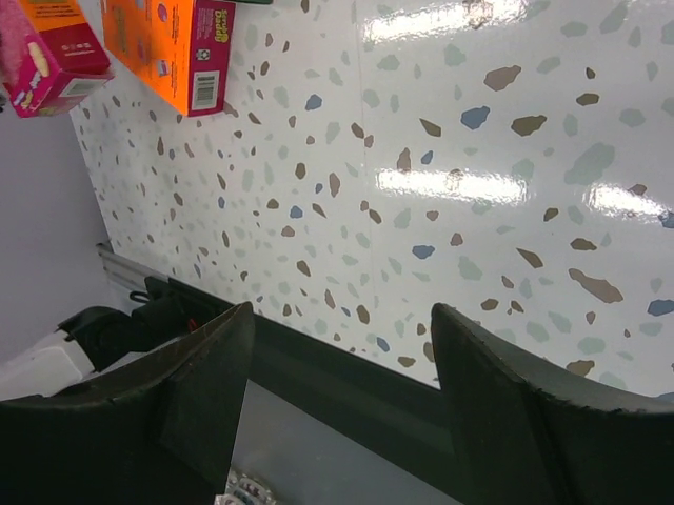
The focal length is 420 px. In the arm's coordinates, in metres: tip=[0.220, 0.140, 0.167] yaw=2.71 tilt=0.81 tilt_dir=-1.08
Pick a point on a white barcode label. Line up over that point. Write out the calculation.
White barcode label: at (204, 84)
Going straight down, the gripper lands at: (506, 208)
Error right in the picture ≈ -0.271 m
Error up in the picture ≈ 0.068 m
Picture right, in the arm's axes = (cos(yaw), sin(yaw)) = (cos(2.71), sin(2.71)) = (-0.908, 0.418)
Picture up, in the arm's axes = (-sin(yaw), cos(yaw)) = (-0.418, -0.908)
Move = error right × picture right + error up × picture up = -0.271 × (-0.908, 0.418) + 0.068 × (-0.418, -0.908) = (0.218, -0.175) m
Target = tip + move = (0.220, 0.140) + (0.218, -0.175) = (0.438, -0.035) m
Distance to move = √(0.218² + (-0.175)²) = 0.280 m
Lined up before the move (within 0.02 m)? 0.280 ≥ 0.02, so no
